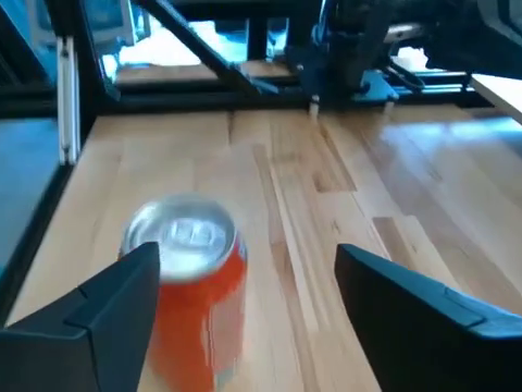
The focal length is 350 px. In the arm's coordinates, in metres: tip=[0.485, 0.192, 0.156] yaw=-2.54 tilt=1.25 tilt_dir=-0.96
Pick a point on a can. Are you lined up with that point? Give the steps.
Can: pixel (185, 285)
Going straight down, the gripper lands: below the image
Gap right in the image ~ -0.028 m
Gap up in the image ~ 0.021 m
Image right, in the arm's axes = (cos(yaw), sin(yaw)) = (cos(-2.54), sin(-2.54)) = (-0.824, -0.566)
Image up, in the arm's axes = (-sin(yaw), cos(yaw)) = (0.566, -0.824)
Move = gap right * image right + gap up * image up = -0.028 * (-0.824, -0.566) + 0.021 * (0.566, -0.824) = (0.035, -0.001) m
New position = tip + move = (0.485, 0.192) + (0.035, -0.001) = (0.520, 0.191) m
Distance to move = sqrt(0.035**2 + (-0.001)**2) = 0.035 m
Lined up (within 0.02 m)? 0.035 >= 0.02, so no
